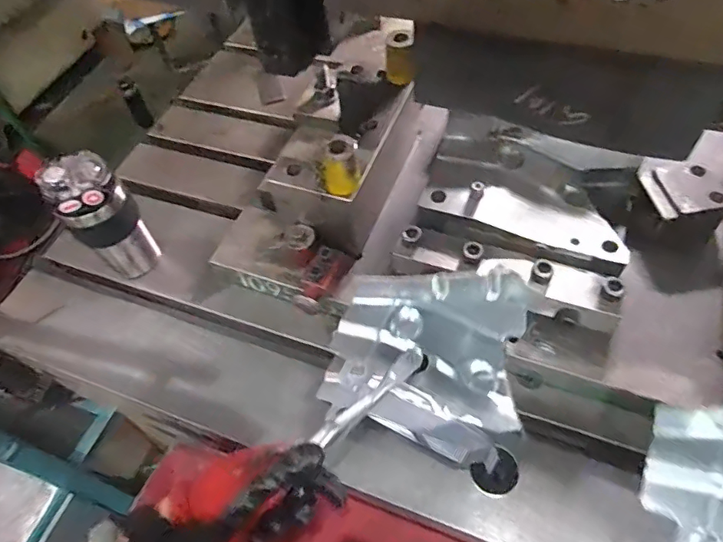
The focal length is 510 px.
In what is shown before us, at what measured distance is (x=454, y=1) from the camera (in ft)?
1.107

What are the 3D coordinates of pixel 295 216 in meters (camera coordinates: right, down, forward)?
(-0.085, -0.069, 0.656)

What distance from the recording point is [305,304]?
1.986ft

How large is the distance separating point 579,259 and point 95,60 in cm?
234.3

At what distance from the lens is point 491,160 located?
2.135ft

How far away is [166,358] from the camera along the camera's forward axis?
26.14 inches

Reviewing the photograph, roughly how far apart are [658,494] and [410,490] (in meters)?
0.242

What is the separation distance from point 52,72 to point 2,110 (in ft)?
0.869

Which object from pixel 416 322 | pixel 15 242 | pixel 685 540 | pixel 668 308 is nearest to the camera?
pixel 685 540

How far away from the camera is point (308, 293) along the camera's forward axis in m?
0.618

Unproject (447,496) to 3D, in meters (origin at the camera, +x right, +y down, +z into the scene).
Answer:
(0.092, 0.242, 0.552)

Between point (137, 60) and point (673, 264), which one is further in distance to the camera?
point (137, 60)

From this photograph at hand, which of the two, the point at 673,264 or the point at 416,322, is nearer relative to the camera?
the point at 416,322

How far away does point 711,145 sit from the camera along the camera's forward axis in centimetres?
71.3

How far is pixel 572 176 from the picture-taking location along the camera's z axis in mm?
651

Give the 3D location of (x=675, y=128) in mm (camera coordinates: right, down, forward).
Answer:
(243, -110, 397)

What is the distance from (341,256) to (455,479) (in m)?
0.285

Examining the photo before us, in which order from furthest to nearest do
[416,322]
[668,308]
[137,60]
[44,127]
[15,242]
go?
[137,60] → [44,127] → [15,242] → [668,308] → [416,322]

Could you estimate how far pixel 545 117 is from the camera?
1.433ft

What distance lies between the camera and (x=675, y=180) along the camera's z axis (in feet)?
2.066

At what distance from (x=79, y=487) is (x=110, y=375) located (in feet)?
1.417

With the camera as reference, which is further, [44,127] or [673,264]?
[44,127]

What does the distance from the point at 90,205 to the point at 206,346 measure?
8.73 inches
